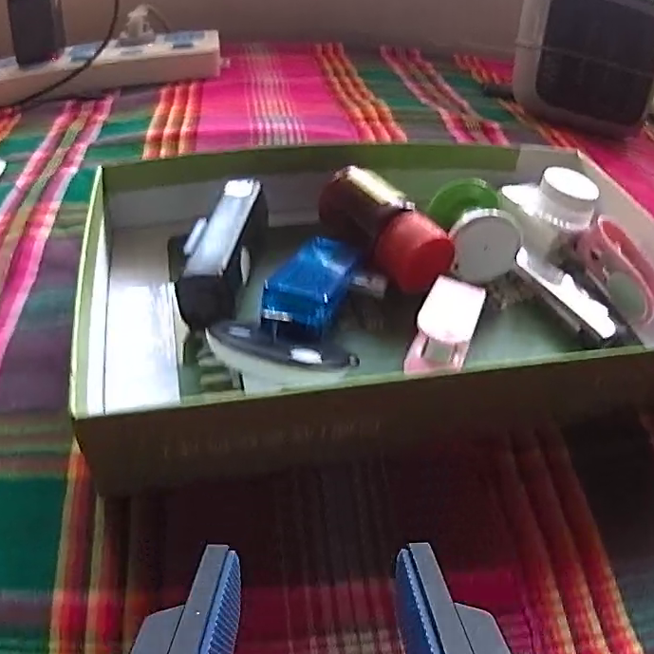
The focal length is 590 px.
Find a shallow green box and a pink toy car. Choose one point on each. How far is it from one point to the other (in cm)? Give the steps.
Shallow green box: pixel (391, 421), depth: about 16.0 cm
Pink toy car: pixel (445, 324), depth: about 17.8 cm
Gap in the image plane: about 3.6 cm
Depth gap = 17.8 - 16.0 = 1.8 cm
Straight-line distance = sqrt(gap in the image plane^2 + depth gap^2) = sqrt(3.6^2 + 1.8^2) = 4.0 cm
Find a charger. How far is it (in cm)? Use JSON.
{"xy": [34, 26], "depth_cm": 35.7}
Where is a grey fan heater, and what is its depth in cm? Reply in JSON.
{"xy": [590, 46], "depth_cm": 33.9}
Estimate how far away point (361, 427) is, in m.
0.159
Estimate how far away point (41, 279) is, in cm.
22.8
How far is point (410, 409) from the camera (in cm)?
15.8
